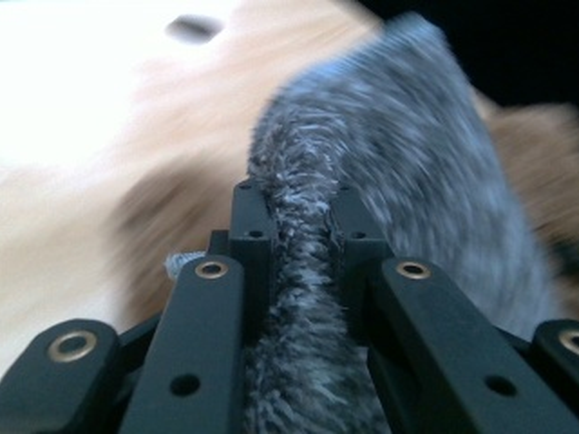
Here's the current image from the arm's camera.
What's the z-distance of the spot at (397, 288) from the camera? About 0.073 m.
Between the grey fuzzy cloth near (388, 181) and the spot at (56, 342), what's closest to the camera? It's the spot at (56, 342).
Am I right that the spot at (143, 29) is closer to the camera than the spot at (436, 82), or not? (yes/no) no
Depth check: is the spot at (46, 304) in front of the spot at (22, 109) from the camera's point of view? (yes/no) yes
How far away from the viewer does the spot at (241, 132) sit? 0.333 m.
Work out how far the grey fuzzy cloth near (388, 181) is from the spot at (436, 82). Close to 0.047 m.
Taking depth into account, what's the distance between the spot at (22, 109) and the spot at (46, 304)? Somewhere around 0.166 m.
